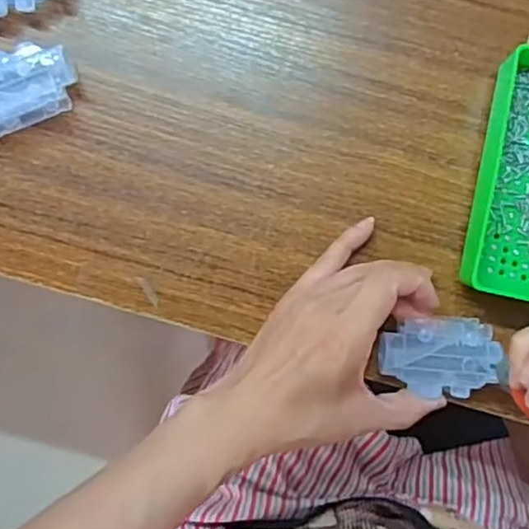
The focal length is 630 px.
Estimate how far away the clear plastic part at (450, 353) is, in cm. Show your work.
Edges: (376, 358), (505, 358)
Real span: about 7.4 cm
Span in pixels = 505 - 376 = 129 px
Depth = focal length * real span / span in pixels = 630 * 7.4 / 129 = 36.1 cm
